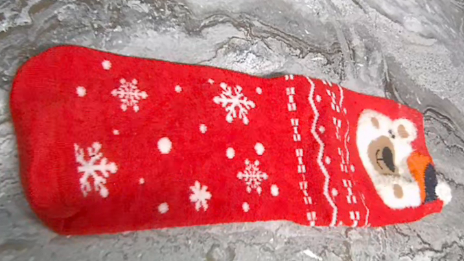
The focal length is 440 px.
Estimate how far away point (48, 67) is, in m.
0.20
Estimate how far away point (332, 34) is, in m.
0.31
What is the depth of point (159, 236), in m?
0.19
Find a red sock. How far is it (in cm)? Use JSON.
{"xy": [152, 143], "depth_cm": 20.5}
